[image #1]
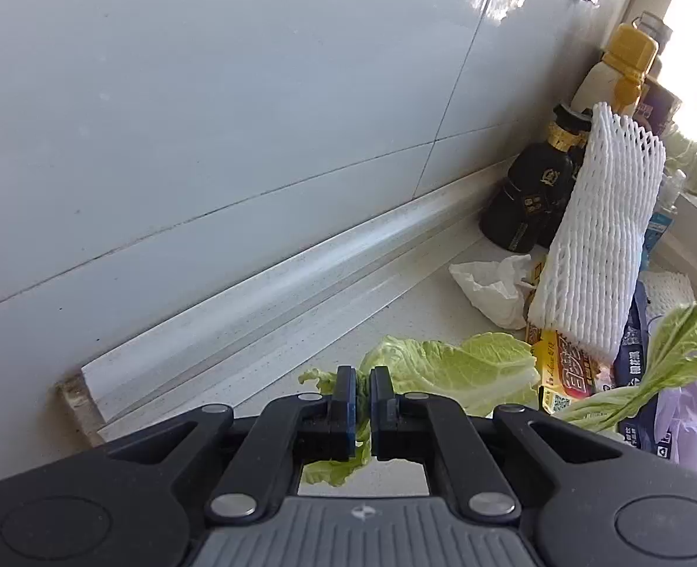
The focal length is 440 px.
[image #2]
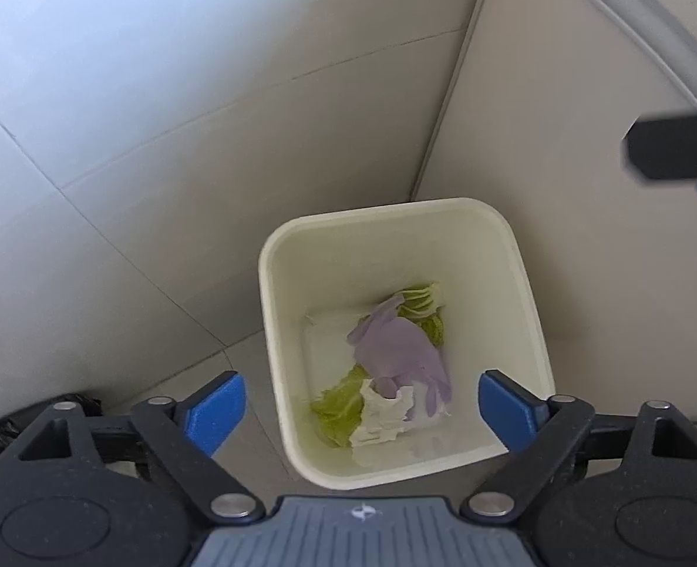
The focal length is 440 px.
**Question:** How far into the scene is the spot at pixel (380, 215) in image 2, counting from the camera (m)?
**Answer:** 0.371

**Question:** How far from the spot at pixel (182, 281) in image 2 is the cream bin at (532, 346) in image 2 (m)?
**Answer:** 0.356

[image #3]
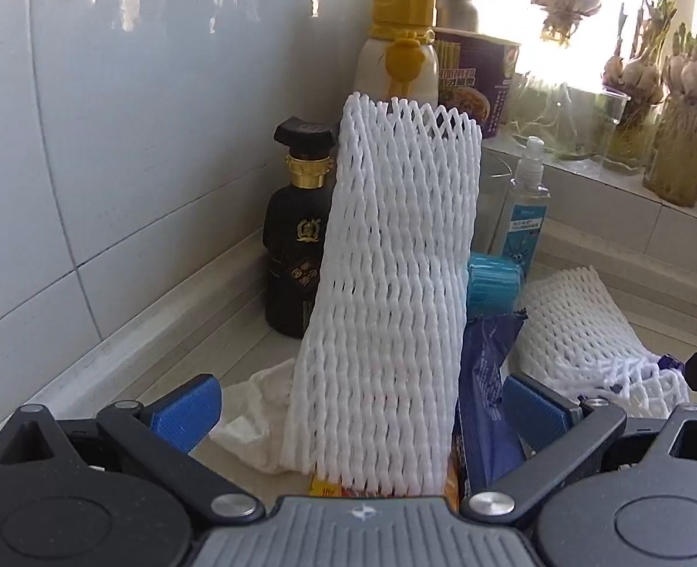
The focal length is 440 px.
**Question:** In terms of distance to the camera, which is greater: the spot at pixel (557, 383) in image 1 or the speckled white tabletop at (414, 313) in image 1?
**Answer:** speckled white tabletop at (414, 313) in image 1

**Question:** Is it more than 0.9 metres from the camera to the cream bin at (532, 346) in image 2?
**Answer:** no

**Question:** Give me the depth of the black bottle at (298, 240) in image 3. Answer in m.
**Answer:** 0.274

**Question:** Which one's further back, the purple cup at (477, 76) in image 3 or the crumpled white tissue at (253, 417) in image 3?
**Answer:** purple cup

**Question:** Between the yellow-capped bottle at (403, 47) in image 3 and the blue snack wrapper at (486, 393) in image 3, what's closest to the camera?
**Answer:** blue snack wrapper

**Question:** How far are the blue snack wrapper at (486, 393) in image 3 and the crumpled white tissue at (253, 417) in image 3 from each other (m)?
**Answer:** 0.129

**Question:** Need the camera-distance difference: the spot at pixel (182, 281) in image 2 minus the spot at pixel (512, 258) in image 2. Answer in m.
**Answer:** 0.065

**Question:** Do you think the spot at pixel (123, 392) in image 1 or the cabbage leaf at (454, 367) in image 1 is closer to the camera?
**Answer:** cabbage leaf at (454, 367) in image 1

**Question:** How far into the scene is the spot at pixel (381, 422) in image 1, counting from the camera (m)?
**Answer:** 0.100

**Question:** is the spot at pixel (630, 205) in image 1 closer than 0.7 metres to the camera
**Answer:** yes

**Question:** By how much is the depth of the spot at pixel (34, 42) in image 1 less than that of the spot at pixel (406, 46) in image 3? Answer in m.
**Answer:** 0.188

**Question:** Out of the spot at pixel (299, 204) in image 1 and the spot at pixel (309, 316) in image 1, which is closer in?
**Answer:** spot at pixel (299, 204) in image 1

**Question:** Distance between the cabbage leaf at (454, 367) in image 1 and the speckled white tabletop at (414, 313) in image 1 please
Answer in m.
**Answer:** 0.175

